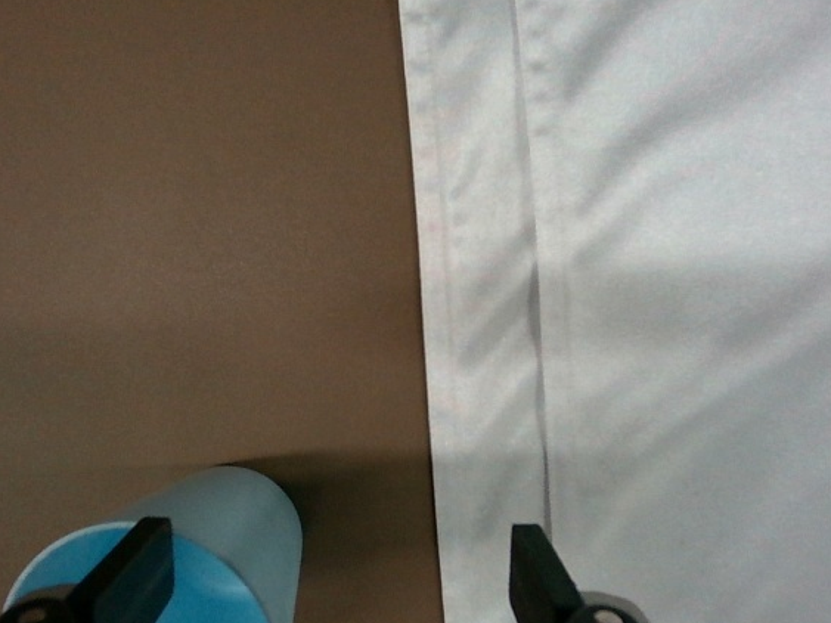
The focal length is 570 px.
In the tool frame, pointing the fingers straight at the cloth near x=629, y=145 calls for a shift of 10.1 cm right and 12.6 cm up.
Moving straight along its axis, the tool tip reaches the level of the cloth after 5.4 cm.
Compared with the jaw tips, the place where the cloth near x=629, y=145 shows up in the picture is higher.
